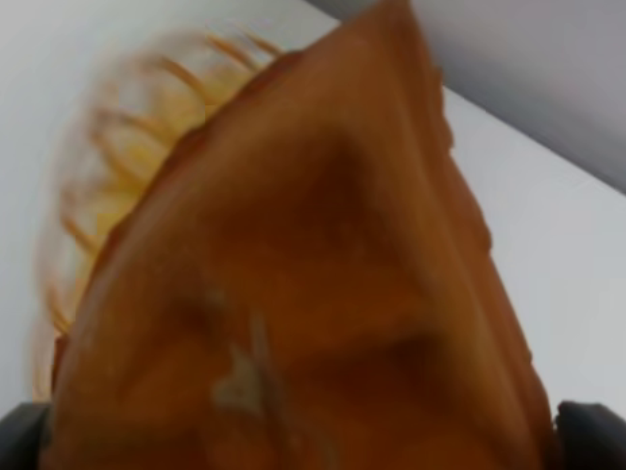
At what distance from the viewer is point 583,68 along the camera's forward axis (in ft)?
1.080

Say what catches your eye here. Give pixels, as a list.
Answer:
- bakery [304, 377]
- blurred basket [116, 176]

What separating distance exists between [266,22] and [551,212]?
146 mm

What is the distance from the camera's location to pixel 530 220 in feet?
1.040

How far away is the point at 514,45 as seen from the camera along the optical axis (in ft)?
1.110

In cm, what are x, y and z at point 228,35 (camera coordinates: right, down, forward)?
(-3.7, -8.7, 36.2)

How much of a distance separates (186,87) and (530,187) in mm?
150

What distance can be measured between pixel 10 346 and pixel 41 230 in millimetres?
50

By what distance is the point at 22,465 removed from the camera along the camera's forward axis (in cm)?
10.5

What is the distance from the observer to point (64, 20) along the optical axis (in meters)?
0.373

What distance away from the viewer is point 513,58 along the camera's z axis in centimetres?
34.2

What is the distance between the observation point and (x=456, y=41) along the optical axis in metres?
0.345

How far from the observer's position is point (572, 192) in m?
0.320

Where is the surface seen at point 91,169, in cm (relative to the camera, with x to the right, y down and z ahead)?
(-9.5, -2.8, 35.1)

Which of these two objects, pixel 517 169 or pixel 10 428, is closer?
pixel 10 428

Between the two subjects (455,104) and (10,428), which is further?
(455,104)

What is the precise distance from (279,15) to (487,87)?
0.309 ft
